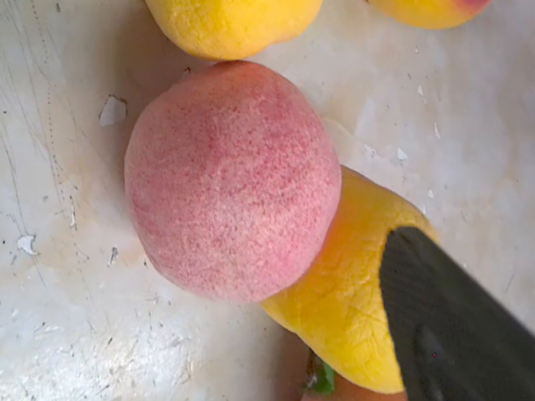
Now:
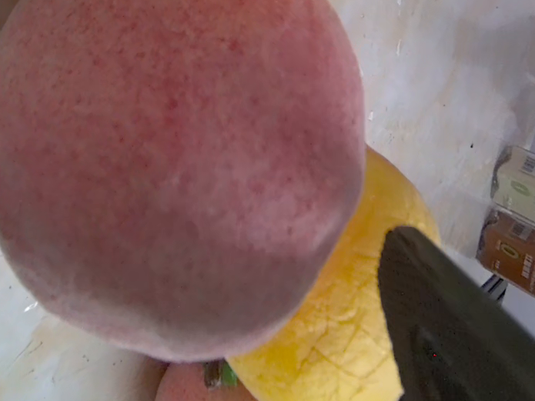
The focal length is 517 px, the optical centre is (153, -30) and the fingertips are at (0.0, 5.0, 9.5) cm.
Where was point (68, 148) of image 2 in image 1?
[168, 172]
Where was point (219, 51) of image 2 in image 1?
[229, 113]
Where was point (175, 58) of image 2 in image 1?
[209, 120]
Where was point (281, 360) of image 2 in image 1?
[333, 322]
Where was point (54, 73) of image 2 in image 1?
[158, 141]
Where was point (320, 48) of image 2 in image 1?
[284, 105]
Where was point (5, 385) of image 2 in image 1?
out of view
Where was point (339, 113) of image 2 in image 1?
[300, 135]
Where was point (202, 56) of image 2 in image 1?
[221, 117]
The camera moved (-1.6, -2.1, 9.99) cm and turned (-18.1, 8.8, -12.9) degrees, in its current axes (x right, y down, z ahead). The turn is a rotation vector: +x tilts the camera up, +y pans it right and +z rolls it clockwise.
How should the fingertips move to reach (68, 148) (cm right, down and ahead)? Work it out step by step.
Match in image 1: (168, 172)
Lens distortion: small, but non-square pixels can throw off triangulation
Depth by eye ≈ 7.7 cm
Right of the camera = (x − centre x) × depth ÷ focal length = (68 − 153) × 7.7 ÷ 517 = -1.3 cm
Down from the camera = (y − centre y) × depth ÷ focal length = (148 − (-30)) × 7.7 ÷ 517 = 2.7 cm
From the fingertips = (right, down, depth) − fingertips = (-1.3, 2.7, 7.7) − (0.0, 5.0, 9.5) = (-1.3, -2.3, -1.8) cm
Between the fingers? no
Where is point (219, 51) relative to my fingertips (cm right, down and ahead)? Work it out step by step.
Match in image 1: (229, 113)
Lens distortion: small, but non-square pixels can throw off triangulation
Depth by eye ≈ 8.0 cm
Right of the camera = (x − centre x) × depth ÷ focal length = (219 − 153) × 8.0 ÷ 517 = 1.0 cm
Down from the camera = (y − centre y) × depth ÷ focal length = (51 − (-30)) × 8.0 ÷ 517 = 1.3 cm
From the fingertips = (right, down, depth) − fingertips = (1.0, 1.3, 8.0) − (0.0, 5.0, 9.5) = (1.0, -3.7, -1.5) cm
Between the fingers? no
